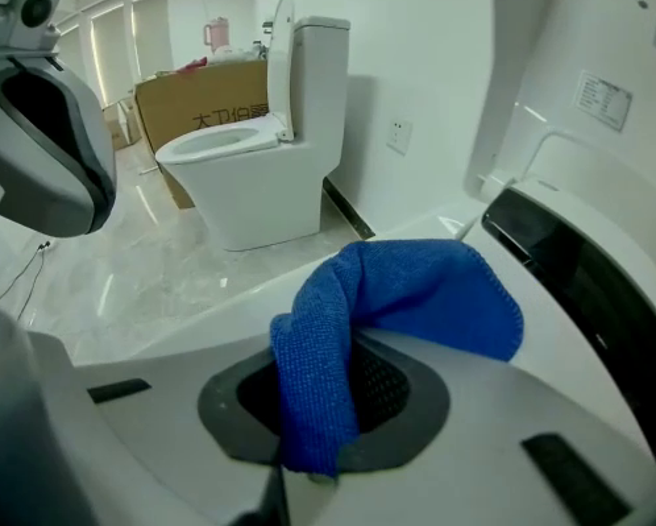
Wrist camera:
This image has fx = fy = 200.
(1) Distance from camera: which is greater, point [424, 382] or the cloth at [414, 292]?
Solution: I think the cloth at [414, 292].
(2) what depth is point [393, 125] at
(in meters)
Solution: 0.444 meters.
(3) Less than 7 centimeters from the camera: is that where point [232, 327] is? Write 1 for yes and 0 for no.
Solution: 0
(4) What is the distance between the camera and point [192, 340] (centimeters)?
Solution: Its depth is about 11.2 centimeters.
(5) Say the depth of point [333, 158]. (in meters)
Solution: I'd estimate 0.575 meters.
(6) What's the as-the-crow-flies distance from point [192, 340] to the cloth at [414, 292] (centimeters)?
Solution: Best guess: 13.9 centimeters.
